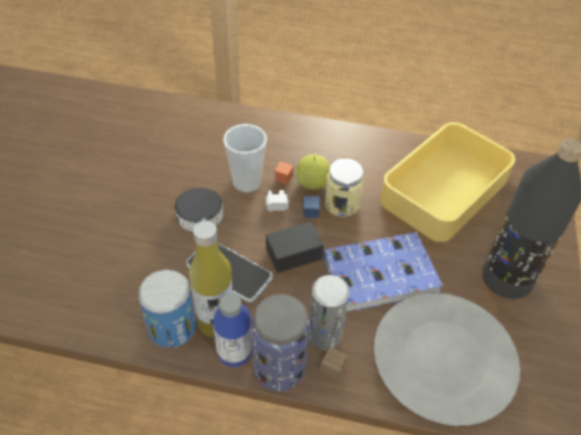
depth to the can located at x=167, y=308 - 34.7 inches
3D distance between the bottle located at x=535, y=222 and the can located at x=167, y=308 - 21.5 inches
distance the surface at x=221, y=249 to the bin located at x=445, y=181 - 18.2 inches
the surface at x=335, y=191 z-depth - 43.0 inches
more distant: the bin located at x=445, y=181 or the cube located at x=332, y=363 - the bin
